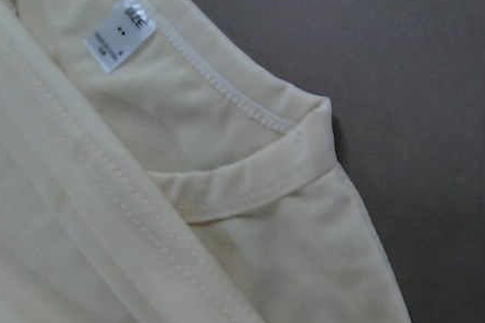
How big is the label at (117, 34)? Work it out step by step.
Actual size ≈ 2.6 cm
Opposite edges: (95, 57), (142, 10)
Apparent size = √((142 - 95)² + (57 - 10)²) = 66 px
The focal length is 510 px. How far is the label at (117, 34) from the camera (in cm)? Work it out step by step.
Depth = focal length × actual size / apparent size = 510 × 2.6 / 66 = 20.1 cm
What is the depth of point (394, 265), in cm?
16.0
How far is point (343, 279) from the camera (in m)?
0.162
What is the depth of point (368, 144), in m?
0.164
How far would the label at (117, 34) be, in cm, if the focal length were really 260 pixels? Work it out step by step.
Depth = focal length × actual size / apparent size = 260 × 2.6 / 66 = 10.2 cm
